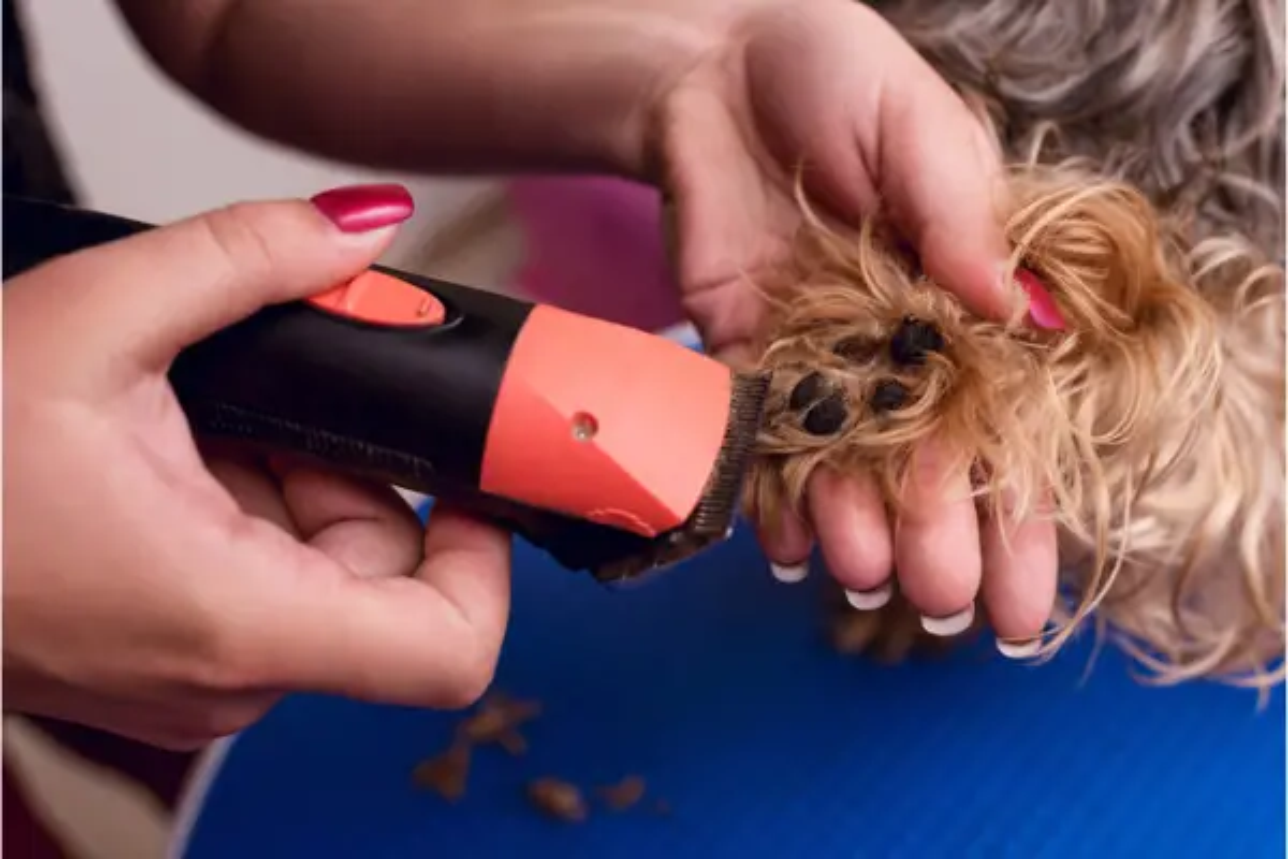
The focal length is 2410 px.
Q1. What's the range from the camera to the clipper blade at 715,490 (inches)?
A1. 17.7

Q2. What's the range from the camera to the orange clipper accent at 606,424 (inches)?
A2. 17.2

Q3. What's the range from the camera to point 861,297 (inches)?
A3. 20.2

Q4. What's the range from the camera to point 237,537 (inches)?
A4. 17.5

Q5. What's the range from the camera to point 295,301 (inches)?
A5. 17.7

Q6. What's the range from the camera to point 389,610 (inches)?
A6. 17.8

